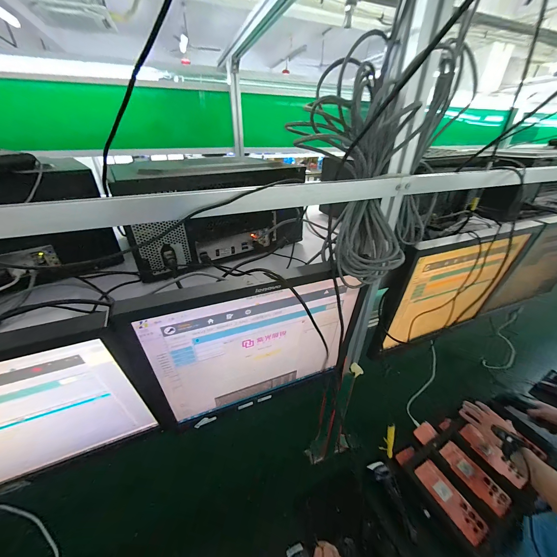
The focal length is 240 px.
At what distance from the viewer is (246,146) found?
3.622 ft

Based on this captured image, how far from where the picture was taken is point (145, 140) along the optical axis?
1496mm

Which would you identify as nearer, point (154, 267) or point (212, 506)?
point (154, 267)

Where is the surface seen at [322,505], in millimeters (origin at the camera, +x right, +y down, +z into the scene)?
(118, 610, 635)

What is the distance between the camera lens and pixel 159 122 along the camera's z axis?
4.937ft

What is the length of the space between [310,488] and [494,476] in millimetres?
528

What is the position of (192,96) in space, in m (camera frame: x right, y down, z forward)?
(-0.573, -1.208, 1.574)

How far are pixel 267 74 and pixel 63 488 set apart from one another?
135.5 cm

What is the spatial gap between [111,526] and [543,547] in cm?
91.4

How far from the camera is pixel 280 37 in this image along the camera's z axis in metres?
0.853

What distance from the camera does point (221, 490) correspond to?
1.909ft

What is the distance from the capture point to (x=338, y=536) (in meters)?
0.589

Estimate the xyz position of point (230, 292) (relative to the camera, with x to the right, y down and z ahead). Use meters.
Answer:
(-0.063, 0.019, 0.308)

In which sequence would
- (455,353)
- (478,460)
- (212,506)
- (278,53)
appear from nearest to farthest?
(212,506), (478,460), (278,53), (455,353)

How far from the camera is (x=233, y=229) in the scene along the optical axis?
1.525 ft

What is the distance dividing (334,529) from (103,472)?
56.5 cm

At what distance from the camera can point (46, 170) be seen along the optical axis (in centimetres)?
35.7

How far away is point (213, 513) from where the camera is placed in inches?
21.99

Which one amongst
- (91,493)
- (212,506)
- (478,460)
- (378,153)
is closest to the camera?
(378,153)

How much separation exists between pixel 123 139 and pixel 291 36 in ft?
3.561

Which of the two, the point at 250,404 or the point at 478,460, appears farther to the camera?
the point at 478,460

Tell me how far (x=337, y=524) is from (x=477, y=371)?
83.2cm

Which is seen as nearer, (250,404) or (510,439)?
(250,404)
